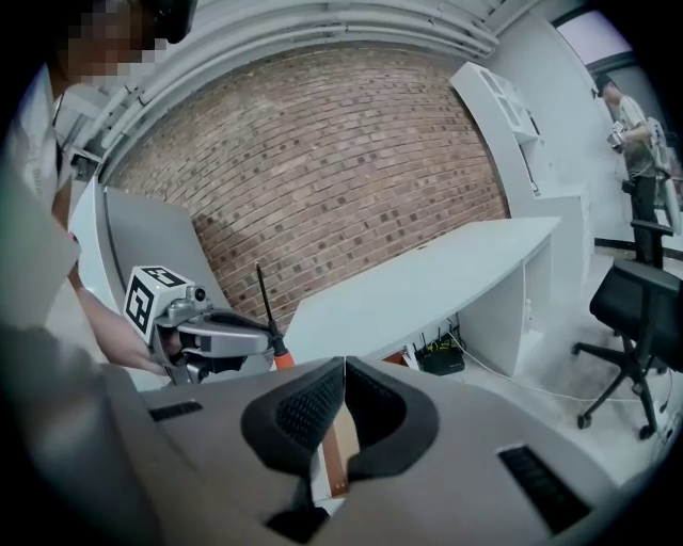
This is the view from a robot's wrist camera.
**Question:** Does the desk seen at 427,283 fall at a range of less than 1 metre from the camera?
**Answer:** yes

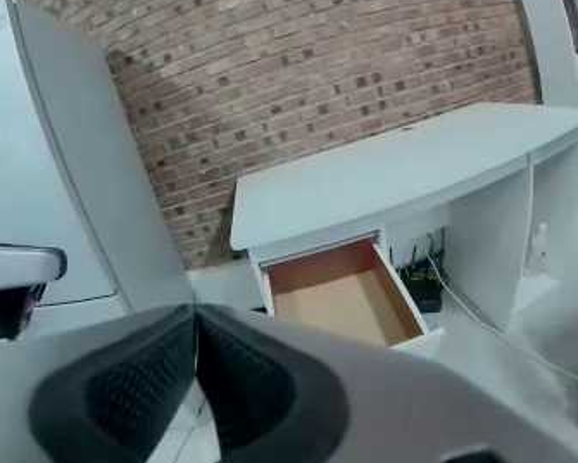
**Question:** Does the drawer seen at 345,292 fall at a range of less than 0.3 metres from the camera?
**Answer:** no

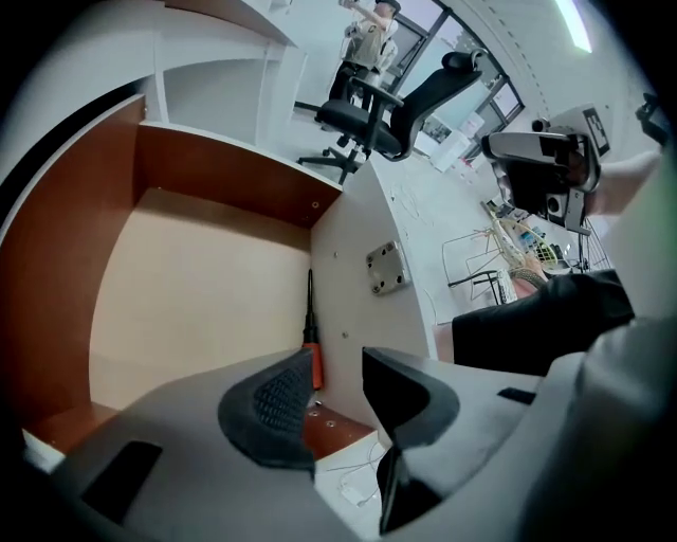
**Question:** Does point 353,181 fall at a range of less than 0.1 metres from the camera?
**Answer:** no

